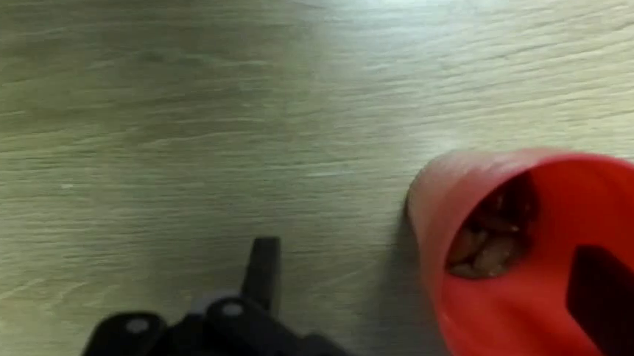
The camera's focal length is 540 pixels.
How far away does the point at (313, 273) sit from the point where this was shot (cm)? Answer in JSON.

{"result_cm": 26.5}

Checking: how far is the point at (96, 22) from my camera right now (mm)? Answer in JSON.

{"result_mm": 250}

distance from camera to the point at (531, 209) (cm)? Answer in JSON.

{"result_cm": 24.6}

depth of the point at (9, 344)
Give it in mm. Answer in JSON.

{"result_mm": 272}

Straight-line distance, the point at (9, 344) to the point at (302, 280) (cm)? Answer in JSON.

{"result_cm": 15.5}

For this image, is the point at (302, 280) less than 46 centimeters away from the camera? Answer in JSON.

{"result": true}

